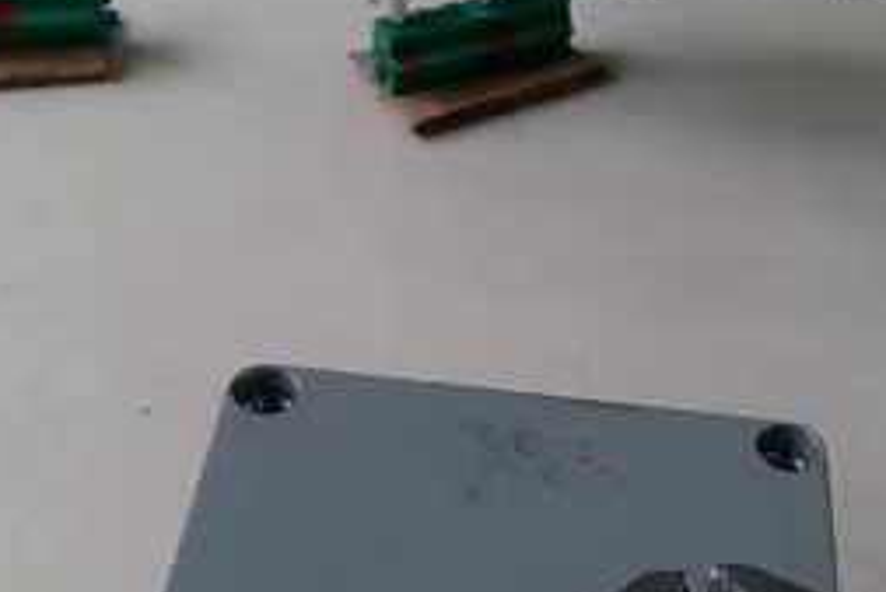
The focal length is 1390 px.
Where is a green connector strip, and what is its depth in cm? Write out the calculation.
Pixel: (495, 33)
Edge pixels: (374, 61), (568, 14)
Span in pixels = sqrt((568 - 374)**2 + (61 - 14)**2) = 200 px
Real span ~ 4.4 cm
Depth = focal length * real span / span in pixels = 1390 * 4.4 / 200 = 30.6 cm
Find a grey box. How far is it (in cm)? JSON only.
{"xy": [397, 551], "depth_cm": 15.1}
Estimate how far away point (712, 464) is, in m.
0.164
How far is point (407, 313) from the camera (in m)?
0.255
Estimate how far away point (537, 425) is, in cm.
16.5
